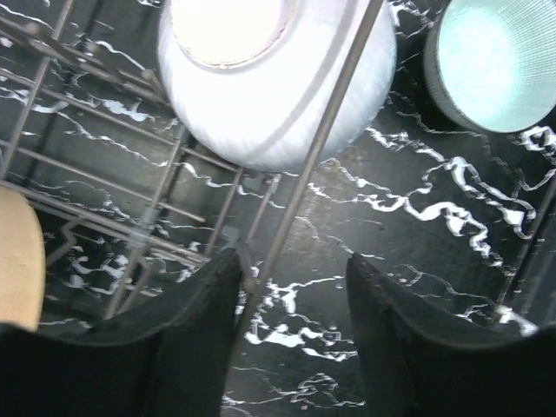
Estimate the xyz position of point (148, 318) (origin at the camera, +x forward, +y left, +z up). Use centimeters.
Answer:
(8.1, 2.8, -2.3)

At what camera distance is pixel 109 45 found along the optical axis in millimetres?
267

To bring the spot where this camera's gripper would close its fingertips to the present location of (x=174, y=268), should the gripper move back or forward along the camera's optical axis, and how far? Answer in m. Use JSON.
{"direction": "forward", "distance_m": 0.138}

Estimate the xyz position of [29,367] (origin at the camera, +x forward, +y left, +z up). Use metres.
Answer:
(0.038, 0.025, -0.016)

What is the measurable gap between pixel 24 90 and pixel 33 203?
7.6 cm

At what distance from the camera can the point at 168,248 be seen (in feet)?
0.934

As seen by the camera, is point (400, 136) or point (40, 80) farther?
point (400, 136)

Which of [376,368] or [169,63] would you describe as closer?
[376,368]

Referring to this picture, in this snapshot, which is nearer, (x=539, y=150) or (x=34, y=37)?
(x=34, y=37)

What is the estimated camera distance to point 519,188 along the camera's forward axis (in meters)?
0.333

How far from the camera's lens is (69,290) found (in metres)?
0.275

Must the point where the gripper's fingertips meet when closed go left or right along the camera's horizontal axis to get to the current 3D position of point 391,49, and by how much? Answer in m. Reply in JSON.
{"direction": "right", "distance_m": 0.047}

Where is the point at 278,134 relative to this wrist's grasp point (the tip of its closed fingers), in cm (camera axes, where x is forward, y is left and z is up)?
(1.3, 0.5, 5.1)

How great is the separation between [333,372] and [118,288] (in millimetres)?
186

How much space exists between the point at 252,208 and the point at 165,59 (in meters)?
0.144

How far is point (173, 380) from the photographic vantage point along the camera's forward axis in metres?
0.070

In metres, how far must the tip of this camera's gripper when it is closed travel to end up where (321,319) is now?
0.179

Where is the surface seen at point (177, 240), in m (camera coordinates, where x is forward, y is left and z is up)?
(0.286, 0.075, -0.024)

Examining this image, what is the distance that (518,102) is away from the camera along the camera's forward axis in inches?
10.63

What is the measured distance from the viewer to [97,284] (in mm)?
278

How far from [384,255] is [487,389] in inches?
11.00

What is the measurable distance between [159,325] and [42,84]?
10.00 inches

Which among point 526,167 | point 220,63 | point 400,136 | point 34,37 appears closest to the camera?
point 220,63

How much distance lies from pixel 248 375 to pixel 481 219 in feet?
0.801

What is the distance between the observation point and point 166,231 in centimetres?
28.4

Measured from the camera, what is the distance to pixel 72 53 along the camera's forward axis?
26.3 centimetres

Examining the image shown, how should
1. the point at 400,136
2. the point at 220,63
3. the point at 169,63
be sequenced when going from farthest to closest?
the point at 400,136
the point at 169,63
the point at 220,63
